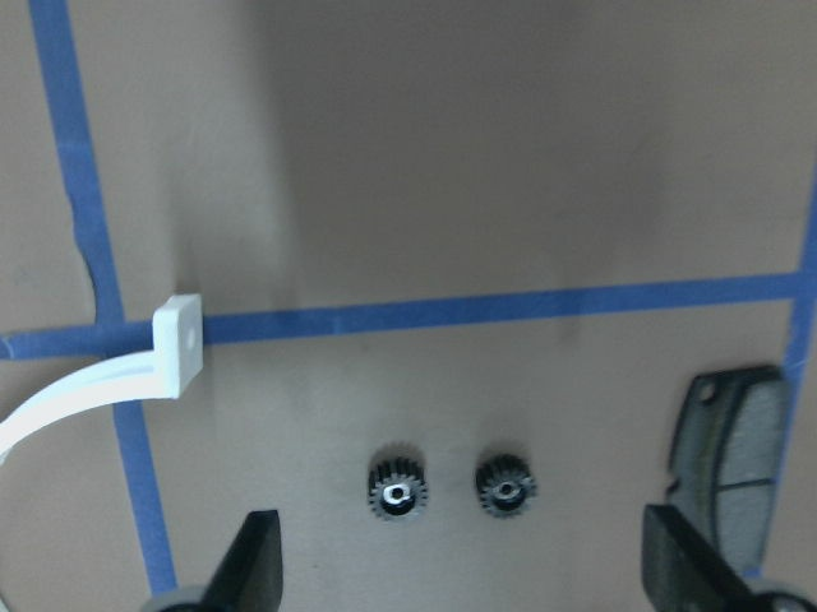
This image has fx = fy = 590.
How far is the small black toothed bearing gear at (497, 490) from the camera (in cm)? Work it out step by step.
True size ≈ 2.3 cm
Endpoints: (480, 499), (530, 474)
Size in the image = sqrt((530 - 480)^2 + (499 - 474)^2) = 56 px
Distance from the camera = focal length * true size / size in the image = 590 * 2.3 / 56 = 24.2 cm
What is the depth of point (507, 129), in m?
0.205
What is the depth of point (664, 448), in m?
0.248
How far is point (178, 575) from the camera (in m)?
0.245
